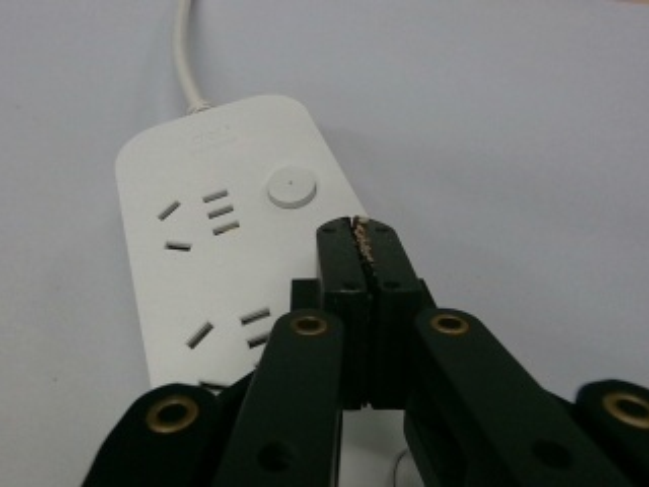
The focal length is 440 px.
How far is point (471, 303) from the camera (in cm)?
14.1
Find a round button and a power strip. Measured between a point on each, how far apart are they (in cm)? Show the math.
Round button: pixel (293, 179), depth ≈ 13.3 cm
Power strip: pixel (232, 179), depth ≈ 13.7 cm
Difference across the image ≈ 1.9 cm
Depth difference = 13.7 − 13.3 = 0.4 cm
Straight-line distance = √(difference across the image² + depth difference²) = √(1.9² + 0.4²) = 1.9 cm
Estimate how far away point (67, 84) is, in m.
0.227
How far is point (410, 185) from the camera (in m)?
0.172
